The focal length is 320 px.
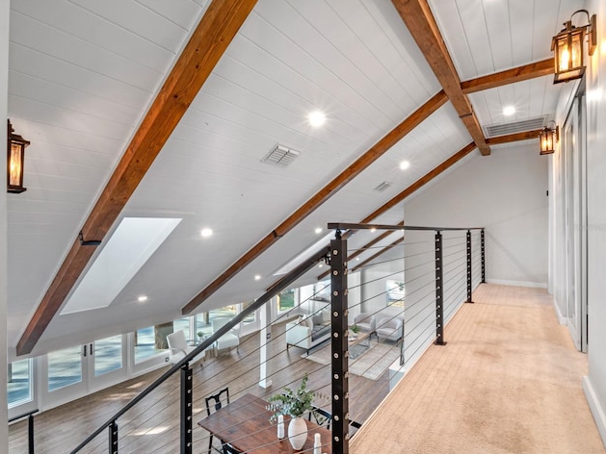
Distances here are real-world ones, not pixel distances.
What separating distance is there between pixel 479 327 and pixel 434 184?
3763mm

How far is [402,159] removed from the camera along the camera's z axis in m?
4.52

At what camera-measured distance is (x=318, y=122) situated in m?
2.85

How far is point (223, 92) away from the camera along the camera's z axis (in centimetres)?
215

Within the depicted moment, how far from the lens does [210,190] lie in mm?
3109

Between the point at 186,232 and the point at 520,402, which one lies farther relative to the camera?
the point at 186,232

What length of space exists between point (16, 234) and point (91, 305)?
7.26 feet

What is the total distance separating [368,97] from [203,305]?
4.88 metres

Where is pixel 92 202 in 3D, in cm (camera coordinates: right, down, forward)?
(-165, -19, 252)

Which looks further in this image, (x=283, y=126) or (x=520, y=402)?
(x=283, y=126)

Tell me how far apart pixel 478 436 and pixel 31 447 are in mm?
4353

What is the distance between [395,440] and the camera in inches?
56.3

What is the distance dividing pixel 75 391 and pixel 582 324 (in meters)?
7.93

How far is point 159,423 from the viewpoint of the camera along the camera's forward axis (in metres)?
5.36

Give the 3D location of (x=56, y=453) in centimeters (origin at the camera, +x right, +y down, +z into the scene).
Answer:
(-359, 330, 469)

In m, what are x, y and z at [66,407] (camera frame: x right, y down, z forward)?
(-4.38, 3.35, 5.98)

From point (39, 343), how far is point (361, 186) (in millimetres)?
4896

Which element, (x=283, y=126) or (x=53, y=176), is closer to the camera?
(x=53, y=176)

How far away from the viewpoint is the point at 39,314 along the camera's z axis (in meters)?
3.51

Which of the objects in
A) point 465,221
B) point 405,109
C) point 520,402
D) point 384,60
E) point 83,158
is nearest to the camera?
point 520,402

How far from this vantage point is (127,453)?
15.2 feet

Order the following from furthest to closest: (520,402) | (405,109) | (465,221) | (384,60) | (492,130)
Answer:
(465,221) → (492,130) → (405,109) → (384,60) → (520,402)

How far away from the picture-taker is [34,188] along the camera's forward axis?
85.7 inches
